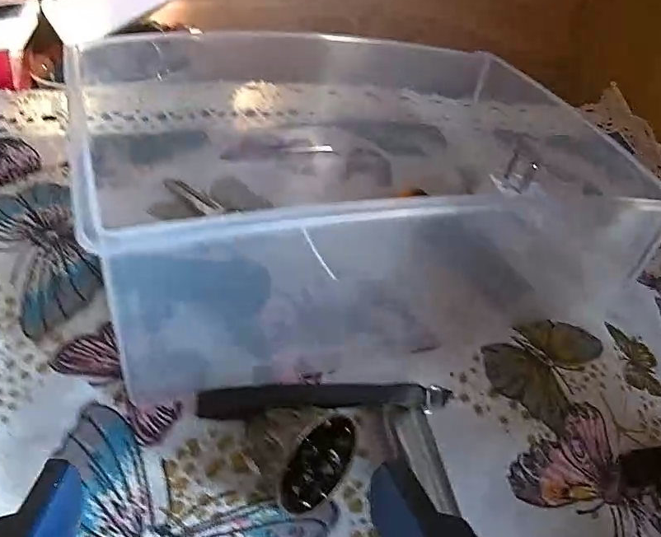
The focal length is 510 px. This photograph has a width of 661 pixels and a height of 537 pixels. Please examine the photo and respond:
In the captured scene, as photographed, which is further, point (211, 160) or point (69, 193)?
point (211, 160)

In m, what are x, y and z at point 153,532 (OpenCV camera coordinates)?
(-0.047, 0.074, 0.121)

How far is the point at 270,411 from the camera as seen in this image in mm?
158

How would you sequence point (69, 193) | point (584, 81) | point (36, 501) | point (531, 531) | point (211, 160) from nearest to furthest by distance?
point (36, 501) → point (531, 531) → point (69, 193) → point (211, 160) → point (584, 81)

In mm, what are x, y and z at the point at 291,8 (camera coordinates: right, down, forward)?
(-21, -205, 361)

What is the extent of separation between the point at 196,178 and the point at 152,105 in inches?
2.17

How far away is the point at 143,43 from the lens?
0.213 m

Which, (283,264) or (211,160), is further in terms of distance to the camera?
(211,160)

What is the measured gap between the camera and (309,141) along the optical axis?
0.306 m

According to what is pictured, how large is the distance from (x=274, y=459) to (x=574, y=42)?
1.767 feet

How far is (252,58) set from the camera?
252mm

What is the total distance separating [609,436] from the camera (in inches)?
7.32

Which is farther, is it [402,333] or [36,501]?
[402,333]

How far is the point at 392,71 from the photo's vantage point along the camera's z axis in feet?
0.947

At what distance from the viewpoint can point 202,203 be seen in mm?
231

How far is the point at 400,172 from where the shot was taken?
30.3 cm

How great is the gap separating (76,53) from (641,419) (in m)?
0.299

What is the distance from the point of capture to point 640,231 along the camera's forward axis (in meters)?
0.206

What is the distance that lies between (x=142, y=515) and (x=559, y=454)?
0.152m

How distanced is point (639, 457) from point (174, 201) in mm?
244

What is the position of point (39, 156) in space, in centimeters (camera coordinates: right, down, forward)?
(-14.7, -6.4, 22.8)

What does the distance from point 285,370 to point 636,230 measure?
0.171m

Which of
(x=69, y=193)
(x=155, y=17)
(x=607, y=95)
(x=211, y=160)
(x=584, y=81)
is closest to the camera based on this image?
(x=69, y=193)
